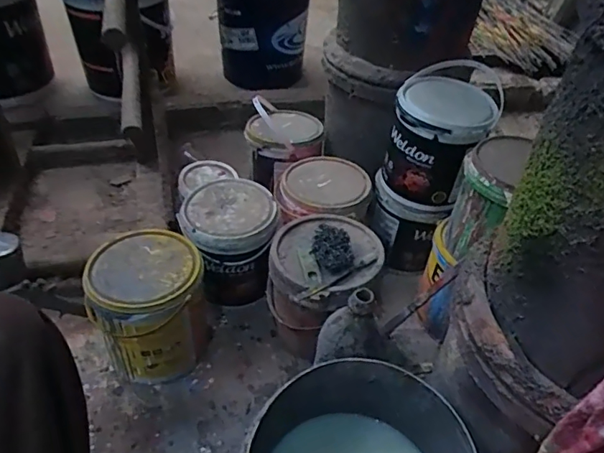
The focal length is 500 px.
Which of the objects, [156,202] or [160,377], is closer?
[160,377]

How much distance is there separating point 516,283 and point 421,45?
2.078 ft

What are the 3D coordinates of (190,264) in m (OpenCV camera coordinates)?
(-0.178, 0.061, 0.804)

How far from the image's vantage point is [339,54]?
104.2cm

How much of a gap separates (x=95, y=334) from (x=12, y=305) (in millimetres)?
533

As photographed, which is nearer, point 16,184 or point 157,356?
point 157,356

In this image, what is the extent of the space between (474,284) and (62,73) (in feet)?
4.997

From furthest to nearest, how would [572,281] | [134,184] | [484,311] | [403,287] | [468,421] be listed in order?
[134,184] > [403,287] > [468,421] > [484,311] > [572,281]

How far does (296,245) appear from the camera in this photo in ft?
2.816

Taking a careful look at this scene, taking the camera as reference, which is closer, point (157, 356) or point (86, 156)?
point (157, 356)

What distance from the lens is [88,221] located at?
3.815ft

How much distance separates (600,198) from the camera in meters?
0.368

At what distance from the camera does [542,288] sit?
451 millimetres

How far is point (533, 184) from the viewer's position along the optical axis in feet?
1.493

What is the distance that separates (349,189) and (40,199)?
75.8 cm

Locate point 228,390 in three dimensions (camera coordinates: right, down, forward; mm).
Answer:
(-127, 283, 865)

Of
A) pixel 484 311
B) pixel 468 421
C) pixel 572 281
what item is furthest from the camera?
pixel 468 421

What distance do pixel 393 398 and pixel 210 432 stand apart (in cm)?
33.6

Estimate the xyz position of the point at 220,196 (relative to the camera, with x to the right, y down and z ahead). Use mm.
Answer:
(-158, -58, 973)

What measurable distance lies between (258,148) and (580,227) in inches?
32.44

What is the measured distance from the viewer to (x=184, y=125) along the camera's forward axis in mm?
1507

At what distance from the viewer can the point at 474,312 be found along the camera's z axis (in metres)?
0.557

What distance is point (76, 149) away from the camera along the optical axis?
4.414 ft
